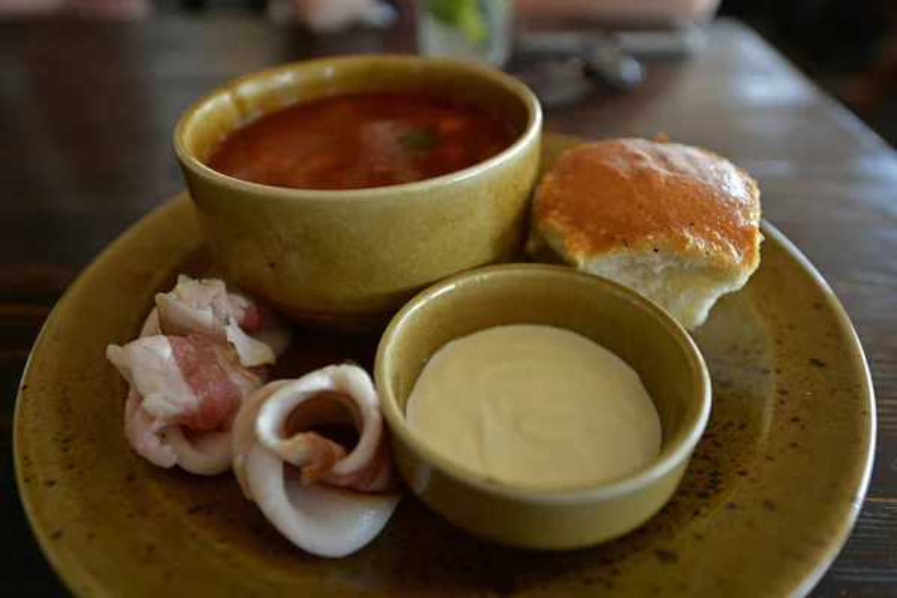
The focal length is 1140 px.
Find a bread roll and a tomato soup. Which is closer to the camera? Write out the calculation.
Bread roll: at (651, 220), depth ≈ 35.1 cm
Tomato soup: at (361, 142), depth ≈ 39.2 cm
Comparison: 35.1 < 39.2
Answer: bread roll
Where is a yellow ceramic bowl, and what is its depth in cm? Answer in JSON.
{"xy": [373, 223], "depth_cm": 33.9}
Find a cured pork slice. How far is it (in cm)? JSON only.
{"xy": [316, 462], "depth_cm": 31.4}
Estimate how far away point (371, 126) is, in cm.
40.3
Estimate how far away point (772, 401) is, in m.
0.343
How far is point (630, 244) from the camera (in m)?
0.350
